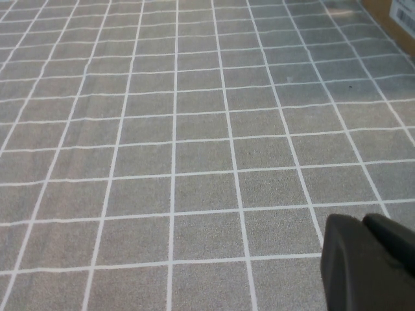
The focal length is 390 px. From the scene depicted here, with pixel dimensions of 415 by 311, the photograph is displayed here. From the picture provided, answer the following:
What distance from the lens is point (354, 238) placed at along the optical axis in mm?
93

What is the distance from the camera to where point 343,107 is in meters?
0.358

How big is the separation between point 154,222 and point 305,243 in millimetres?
103

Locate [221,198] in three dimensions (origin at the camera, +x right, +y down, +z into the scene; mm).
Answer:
(12, 25, 288)

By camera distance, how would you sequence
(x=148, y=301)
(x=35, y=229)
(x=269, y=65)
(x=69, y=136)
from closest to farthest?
(x=148, y=301)
(x=35, y=229)
(x=69, y=136)
(x=269, y=65)

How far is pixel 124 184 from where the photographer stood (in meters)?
0.304

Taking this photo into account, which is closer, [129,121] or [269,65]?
[129,121]

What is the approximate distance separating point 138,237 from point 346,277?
207 mm

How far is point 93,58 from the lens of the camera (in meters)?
0.453

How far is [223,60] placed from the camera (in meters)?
0.433

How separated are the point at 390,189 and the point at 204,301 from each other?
0.512 ft

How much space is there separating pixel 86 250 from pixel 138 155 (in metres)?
0.095

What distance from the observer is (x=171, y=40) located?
0.476 m

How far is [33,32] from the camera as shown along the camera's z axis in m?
0.511

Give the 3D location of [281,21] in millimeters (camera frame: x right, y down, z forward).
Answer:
(95, -180, 497)

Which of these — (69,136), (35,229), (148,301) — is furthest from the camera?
(69,136)

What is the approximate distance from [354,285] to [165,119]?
11.94 inches

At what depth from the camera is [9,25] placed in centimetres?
53.2

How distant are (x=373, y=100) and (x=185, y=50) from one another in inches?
8.38

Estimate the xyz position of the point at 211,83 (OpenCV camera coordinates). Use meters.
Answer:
(0.006, -0.083, 0.401)

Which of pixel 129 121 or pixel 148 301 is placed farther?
pixel 129 121

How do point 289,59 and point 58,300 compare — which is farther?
point 289,59

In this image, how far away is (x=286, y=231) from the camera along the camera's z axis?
263 mm
